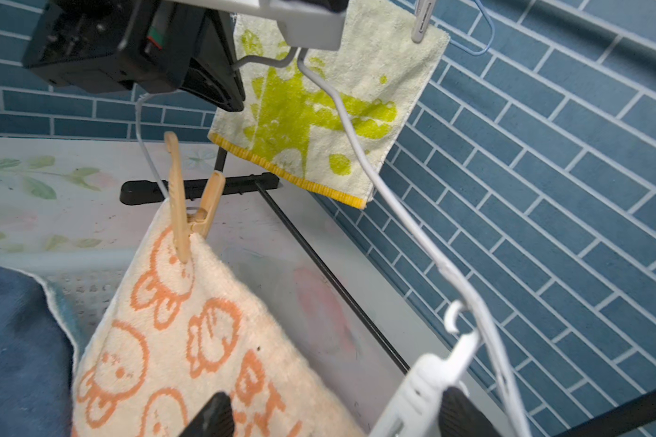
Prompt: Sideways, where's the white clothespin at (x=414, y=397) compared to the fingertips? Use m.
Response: right by 0.026

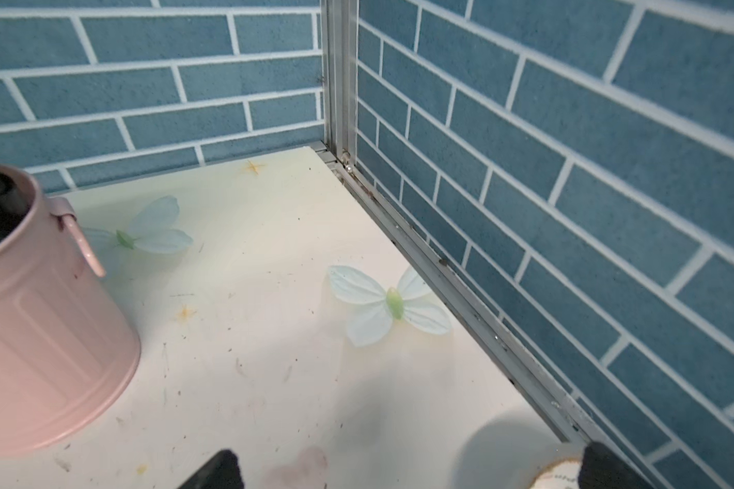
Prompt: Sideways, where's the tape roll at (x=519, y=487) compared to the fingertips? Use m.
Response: right by 0.059

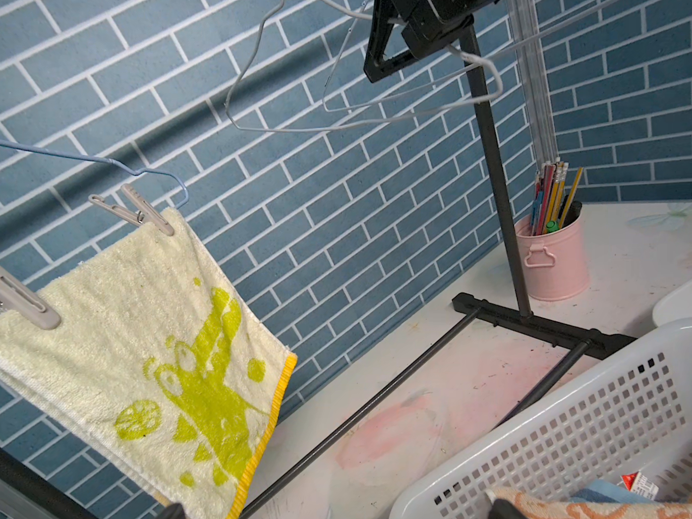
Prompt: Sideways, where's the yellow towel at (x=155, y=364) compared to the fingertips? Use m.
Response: left by 0.157

